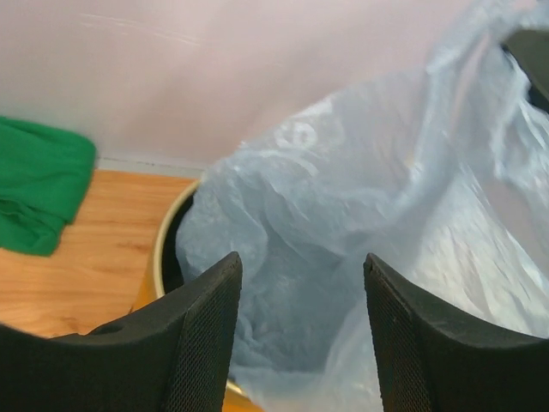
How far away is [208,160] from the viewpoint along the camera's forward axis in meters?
0.675

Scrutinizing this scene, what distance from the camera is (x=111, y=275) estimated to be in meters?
0.519

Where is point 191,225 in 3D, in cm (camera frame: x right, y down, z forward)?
(-6.7, 1.6, 30.9)

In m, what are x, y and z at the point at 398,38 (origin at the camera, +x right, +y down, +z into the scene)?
(0.175, -0.237, 0.511)

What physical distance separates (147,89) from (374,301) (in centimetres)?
49.4

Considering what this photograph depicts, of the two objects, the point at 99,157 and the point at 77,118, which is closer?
the point at 77,118

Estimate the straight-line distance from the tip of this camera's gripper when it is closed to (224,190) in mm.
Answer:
164

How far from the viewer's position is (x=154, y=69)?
19.69 inches

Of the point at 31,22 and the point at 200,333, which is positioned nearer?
the point at 200,333

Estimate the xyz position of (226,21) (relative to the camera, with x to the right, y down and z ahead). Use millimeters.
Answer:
(-59, -225, 458)

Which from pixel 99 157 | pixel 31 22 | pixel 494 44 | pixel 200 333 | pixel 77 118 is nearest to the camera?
pixel 200 333

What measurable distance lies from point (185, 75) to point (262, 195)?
0.997 ft

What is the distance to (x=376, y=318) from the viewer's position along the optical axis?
0.116m

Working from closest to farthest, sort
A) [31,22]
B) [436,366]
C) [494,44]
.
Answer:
[436,366] → [494,44] → [31,22]

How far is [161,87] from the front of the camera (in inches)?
20.66

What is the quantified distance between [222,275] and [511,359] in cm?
8.6

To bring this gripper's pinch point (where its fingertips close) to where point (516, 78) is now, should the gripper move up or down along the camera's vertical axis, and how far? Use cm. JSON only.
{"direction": "up", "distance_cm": 8.7}

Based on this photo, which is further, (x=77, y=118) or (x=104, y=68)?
(x=77, y=118)

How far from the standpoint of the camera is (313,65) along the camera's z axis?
531 mm

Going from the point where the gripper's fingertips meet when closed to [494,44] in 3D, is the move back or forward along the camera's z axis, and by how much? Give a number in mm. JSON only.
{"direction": "forward", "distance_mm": 42}

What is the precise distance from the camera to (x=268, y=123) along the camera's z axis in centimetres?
61.8

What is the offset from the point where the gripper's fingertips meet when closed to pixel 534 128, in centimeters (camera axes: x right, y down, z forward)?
(12.4, -6.0, 3.2)

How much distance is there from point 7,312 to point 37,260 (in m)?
0.069

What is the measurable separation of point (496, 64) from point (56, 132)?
55.7 cm

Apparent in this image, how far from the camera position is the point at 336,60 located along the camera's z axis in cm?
53.1

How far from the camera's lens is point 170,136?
610mm

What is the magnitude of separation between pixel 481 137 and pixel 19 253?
53.7 cm
